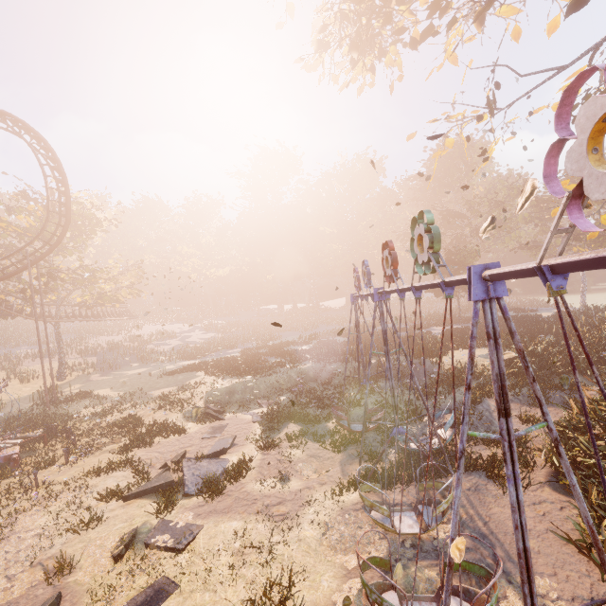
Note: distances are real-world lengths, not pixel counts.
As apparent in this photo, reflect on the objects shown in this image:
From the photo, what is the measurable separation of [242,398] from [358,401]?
788cm

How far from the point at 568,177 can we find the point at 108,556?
60621 millimetres

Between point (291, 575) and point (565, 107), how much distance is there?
894 cm

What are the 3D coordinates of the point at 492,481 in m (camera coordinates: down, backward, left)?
(5.42, -9.20, -5.76)

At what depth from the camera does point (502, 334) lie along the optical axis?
72.1ft

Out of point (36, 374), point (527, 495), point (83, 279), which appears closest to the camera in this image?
point (527, 495)

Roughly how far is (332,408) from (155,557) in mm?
8079

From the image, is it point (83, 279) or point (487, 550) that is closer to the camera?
point (487, 550)

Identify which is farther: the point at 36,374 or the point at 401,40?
the point at 36,374

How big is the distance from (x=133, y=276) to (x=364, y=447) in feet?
111

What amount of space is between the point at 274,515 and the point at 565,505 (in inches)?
306

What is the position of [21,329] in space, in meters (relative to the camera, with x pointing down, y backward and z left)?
(4.67, -54.34, 50.52)

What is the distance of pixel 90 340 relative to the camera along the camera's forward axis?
4847 centimetres

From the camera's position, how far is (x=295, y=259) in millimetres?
63406

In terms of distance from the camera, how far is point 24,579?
7.79 metres

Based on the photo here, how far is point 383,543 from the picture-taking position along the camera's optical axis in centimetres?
772

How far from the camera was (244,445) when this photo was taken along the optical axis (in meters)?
13.9

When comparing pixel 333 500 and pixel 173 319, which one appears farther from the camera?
pixel 173 319

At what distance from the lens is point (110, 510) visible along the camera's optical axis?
1029 centimetres

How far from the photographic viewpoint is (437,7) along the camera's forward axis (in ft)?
48.1

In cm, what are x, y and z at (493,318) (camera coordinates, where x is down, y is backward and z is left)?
(19, -365, -230)

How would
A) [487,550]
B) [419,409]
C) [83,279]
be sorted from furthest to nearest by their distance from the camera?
1. [83,279]
2. [419,409]
3. [487,550]

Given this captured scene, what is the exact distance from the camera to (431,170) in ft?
163
